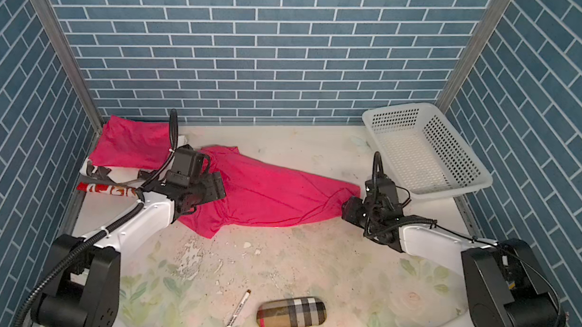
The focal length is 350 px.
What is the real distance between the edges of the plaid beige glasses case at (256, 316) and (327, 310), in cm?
16.5
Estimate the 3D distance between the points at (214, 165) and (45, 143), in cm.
46.9
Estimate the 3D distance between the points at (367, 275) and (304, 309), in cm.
20.5
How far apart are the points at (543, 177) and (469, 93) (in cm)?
36.8
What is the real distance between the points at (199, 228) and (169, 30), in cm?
56.6
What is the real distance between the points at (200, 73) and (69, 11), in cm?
39.1
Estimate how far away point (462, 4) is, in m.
0.944
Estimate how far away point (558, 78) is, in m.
0.761
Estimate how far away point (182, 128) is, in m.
1.230
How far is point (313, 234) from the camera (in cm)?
97.7
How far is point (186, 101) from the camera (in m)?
1.197
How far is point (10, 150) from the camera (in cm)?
81.2
